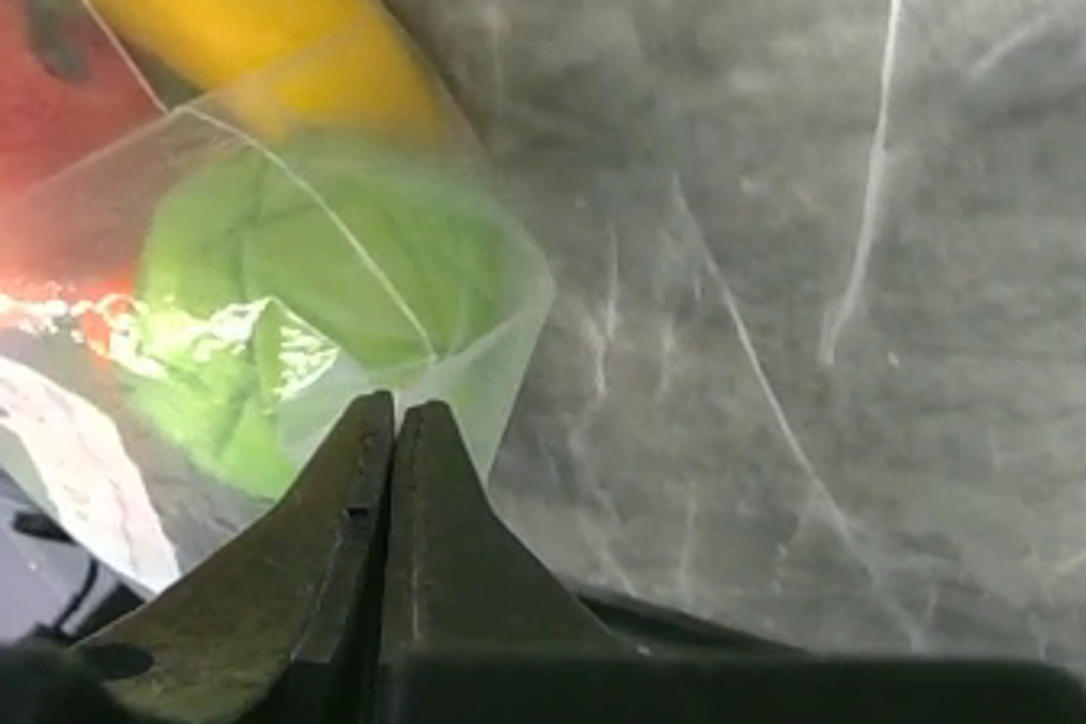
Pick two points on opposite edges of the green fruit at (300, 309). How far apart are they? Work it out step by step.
Actual size ≈ 7.1 cm
Edge pixels: (127, 361), (527, 243)
Size in pixels = √((527 - 127)² + (361 - 243)²) = 417 px
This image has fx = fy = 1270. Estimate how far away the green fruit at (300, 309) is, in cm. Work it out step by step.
Depth = focal length · actual size / size in pixels = 1270 · 7.1 / 417 = 21.6 cm
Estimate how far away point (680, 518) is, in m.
0.323
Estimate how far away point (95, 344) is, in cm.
20.9
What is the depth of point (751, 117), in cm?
22.4
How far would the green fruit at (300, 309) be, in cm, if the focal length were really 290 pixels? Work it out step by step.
Depth = focal length · actual size / size in pixels = 290 · 7.1 / 417 = 4.9 cm
